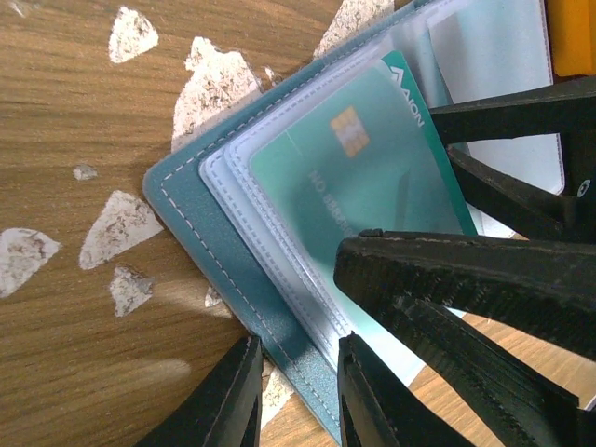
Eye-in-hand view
depth from camera for the point at <366, 239>
In inches, please. Tell me briefly.
In camera coordinates, the point at <366, 239> has a depth of 3.0 inches.
depth from camera for the point at <64, 316>
In inches, please. Tell me briefly.
In camera coordinates, the point at <64, 316> has a depth of 2.8 inches.
depth from camera for the point at <83, 170>
In inches, please. Tell me briefly.
In camera coordinates, the point at <83, 170> has a depth of 2.7 inches.
